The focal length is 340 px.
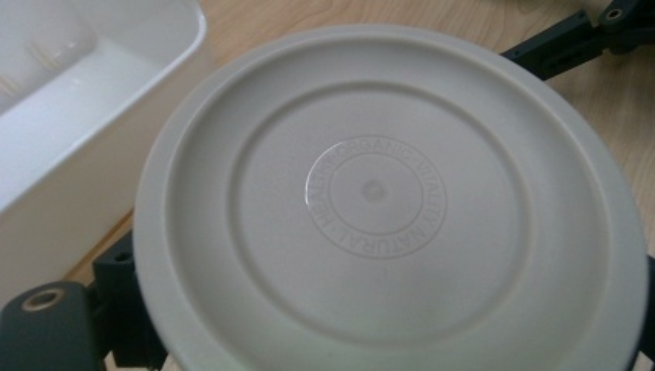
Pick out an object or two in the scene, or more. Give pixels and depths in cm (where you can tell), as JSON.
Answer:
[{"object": "white tub", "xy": [70, 99], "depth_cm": 19.3}, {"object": "round cream dish", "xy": [377, 201]}]

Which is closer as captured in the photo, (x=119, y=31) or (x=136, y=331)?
(x=136, y=331)

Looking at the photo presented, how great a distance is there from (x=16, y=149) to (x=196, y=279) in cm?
18.4

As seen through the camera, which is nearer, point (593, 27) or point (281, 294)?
point (281, 294)

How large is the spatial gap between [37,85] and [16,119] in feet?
0.086

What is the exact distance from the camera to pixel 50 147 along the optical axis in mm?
175

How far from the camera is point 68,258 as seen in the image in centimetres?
12.8

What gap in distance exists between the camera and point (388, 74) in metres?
0.090

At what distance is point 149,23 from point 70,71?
75 millimetres

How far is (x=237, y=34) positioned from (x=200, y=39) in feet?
0.327

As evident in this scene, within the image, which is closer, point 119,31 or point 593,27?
point 593,27

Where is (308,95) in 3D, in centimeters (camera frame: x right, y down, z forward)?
(-0.5, -2.4, 8.8)

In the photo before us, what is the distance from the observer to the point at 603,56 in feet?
0.622

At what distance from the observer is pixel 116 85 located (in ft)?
0.646

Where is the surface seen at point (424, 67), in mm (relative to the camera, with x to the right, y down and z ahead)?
(26, -32, 89)

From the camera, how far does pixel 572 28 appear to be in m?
0.146

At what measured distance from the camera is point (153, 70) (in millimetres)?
200

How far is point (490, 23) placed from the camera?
215 millimetres
